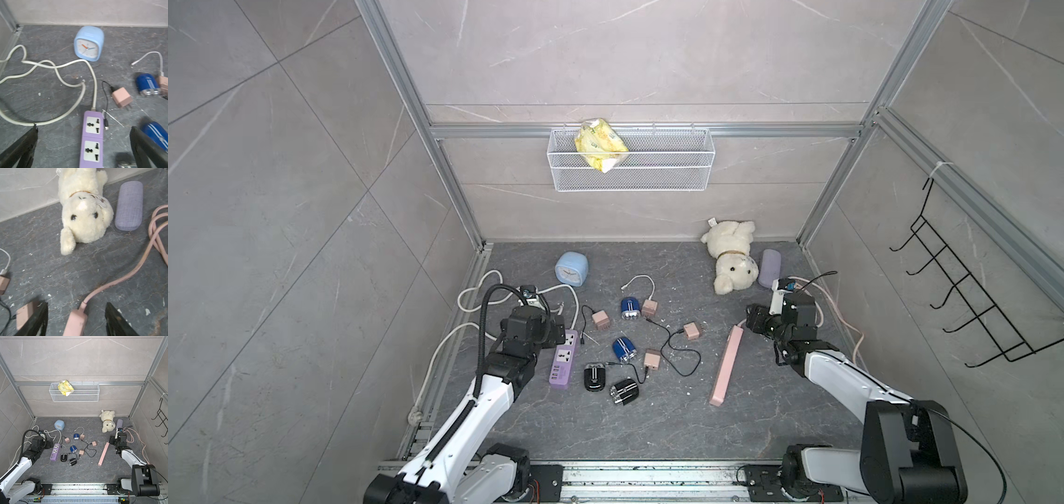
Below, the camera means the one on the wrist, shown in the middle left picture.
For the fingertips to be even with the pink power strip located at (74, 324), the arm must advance 3.1 cm.
